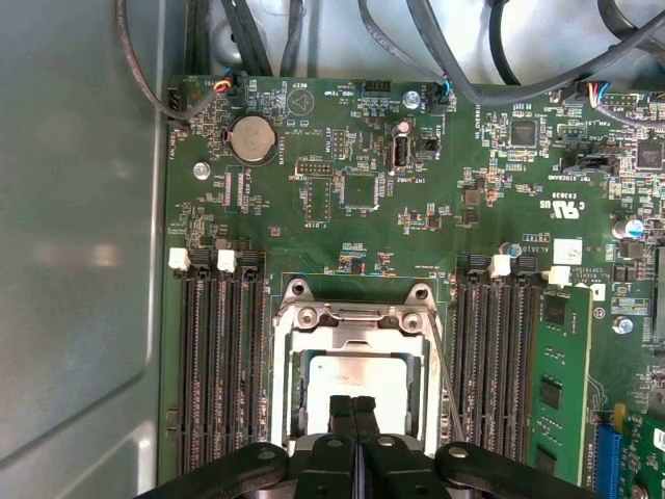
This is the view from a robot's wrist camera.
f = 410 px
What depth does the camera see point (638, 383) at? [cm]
Roughly 18.7 centimeters

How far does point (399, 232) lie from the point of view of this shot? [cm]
Roughly 18.8 centimeters

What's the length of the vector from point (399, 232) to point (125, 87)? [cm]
Roughly 12.6 centimeters

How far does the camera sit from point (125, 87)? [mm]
Roughly 155 millimeters

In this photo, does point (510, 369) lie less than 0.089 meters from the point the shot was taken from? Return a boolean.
False

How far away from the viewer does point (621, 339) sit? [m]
Roughly 0.187 meters

